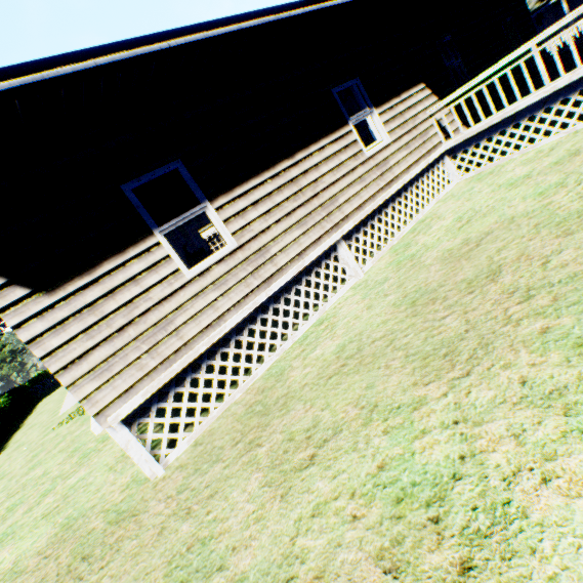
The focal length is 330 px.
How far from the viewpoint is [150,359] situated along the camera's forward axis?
4509 millimetres

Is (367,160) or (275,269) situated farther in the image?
(367,160)

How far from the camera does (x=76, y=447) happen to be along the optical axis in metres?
8.18

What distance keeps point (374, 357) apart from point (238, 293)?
8.08ft

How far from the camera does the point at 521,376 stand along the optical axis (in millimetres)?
2551

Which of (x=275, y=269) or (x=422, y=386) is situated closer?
(x=422, y=386)

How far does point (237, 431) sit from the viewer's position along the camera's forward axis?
4.24 metres

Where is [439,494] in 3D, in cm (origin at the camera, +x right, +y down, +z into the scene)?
(94, 130, 210)

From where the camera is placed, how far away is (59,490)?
611cm

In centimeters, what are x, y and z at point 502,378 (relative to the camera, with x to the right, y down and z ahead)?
(166, 69, 263)

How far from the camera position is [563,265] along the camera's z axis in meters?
3.46

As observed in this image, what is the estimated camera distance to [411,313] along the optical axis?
4389 millimetres

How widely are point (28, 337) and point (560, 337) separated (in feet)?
17.8

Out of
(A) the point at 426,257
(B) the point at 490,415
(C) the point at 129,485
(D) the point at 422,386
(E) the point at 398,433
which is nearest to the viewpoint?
(B) the point at 490,415

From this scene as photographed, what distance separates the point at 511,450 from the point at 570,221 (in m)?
3.41

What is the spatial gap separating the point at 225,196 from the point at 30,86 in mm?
2751

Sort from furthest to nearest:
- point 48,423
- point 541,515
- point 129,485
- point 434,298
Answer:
point 48,423 > point 129,485 > point 434,298 > point 541,515

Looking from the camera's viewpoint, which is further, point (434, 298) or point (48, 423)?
point (48, 423)

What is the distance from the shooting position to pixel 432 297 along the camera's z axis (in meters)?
4.43

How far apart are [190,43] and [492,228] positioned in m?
5.04

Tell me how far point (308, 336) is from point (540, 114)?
723 centimetres

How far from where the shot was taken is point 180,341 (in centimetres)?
476

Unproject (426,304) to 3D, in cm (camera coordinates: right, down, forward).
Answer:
(176, 18, 435)
